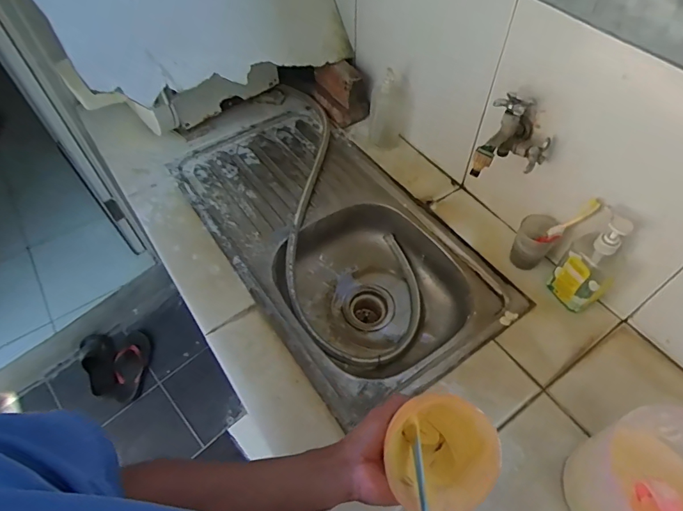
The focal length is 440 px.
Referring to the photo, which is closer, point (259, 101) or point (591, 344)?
point (591, 344)

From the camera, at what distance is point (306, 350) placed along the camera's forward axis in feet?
2.340

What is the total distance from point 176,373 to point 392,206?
111.0cm

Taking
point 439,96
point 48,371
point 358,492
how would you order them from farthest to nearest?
point 48,371 > point 439,96 > point 358,492

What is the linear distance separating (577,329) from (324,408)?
0.444 meters

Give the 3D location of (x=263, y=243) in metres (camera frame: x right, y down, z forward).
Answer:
(-0.154, -0.025, 0.861)

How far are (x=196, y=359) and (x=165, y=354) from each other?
0.117 metres

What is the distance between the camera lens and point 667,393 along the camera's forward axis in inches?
26.80

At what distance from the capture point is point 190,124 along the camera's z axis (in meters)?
1.004

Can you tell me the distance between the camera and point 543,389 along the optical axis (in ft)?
2.245

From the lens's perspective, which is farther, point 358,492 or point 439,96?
point 439,96

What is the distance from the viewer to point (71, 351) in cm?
165.4

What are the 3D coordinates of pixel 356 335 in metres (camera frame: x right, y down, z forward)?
(0.030, 0.160, 0.874)

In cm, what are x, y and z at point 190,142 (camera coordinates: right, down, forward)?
(-35.3, -26.5, 101.7)

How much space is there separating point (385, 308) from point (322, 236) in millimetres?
202

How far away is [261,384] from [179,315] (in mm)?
1108

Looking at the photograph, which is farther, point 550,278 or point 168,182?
point 168,182

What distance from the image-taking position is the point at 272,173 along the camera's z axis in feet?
3.221

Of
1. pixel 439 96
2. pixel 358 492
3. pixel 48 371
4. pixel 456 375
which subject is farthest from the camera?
pixel 48 371

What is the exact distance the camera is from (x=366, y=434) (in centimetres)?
46.2

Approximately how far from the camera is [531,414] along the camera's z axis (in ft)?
2.196

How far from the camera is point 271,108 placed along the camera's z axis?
1104mm

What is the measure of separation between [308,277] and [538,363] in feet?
1.538
